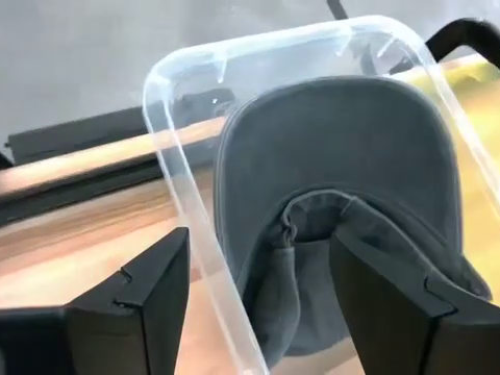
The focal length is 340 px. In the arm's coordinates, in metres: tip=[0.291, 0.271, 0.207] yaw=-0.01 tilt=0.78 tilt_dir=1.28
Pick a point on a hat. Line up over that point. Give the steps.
Hat: at (303, 272)
Where the gripper would land: (236, 274)
Gap right in the image ≈ 0.084 m
Gap up in the image ≈ 0.021 m
Image right, in the arm's axes = (cos(yaw), sin(yaw)) = (cos(-0.01), sin(-0.01)) = (1.000, -0.010)
Image up, in the arm's axes = (-sin(yaw), cos(yaw)) = (0.010, 1.000)
Move = gap right * image right + gap up * image up = 0.084 * (1.000, -0.010) + 0.021 * (0.010, 1.000) = (0.084, 0.020) m
New position = tip + move = (0.291, 0.271) + (0.084, 0.020) = (0.375, 0.291) m
Distance to move = sqrt(0.084^2 + 0.020^2) = 0.086 m
Lined up to begin with (within 0.02 m)? 0.086 >= 0.02, so no
